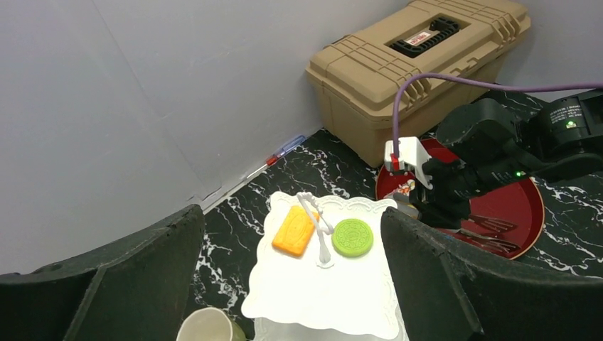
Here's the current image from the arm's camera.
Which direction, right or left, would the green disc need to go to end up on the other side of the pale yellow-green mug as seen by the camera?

Left

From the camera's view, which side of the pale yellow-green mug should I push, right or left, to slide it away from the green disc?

Right

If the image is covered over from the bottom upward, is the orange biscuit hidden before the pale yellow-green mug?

No

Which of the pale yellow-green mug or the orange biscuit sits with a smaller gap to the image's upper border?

The orange biscuit

